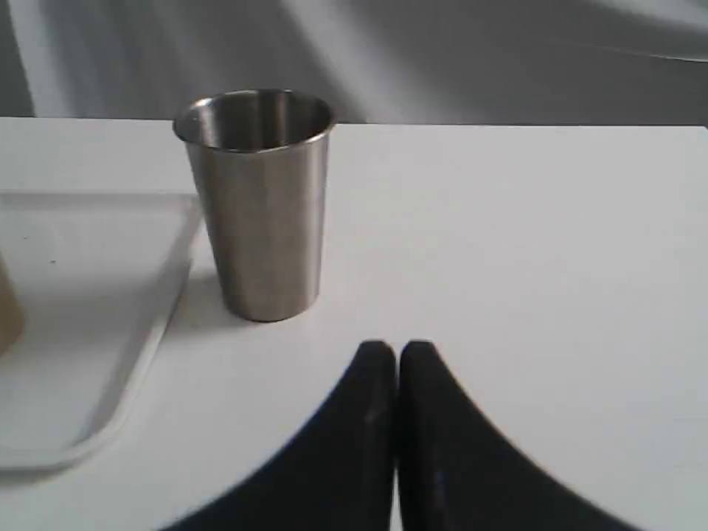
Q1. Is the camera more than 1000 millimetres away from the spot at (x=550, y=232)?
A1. No

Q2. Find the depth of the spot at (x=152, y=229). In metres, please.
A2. The spot at (x=152, y=229) sits about 0.486 metres away.

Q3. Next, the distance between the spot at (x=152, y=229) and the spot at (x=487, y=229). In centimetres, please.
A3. They're about 24.7 centimetres apart.

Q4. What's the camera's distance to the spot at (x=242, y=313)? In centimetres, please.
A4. Close to 40.2 centimetres.

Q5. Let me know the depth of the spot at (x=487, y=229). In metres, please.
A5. The depth is 0.499 metres.

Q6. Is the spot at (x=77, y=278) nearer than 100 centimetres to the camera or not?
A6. Yes

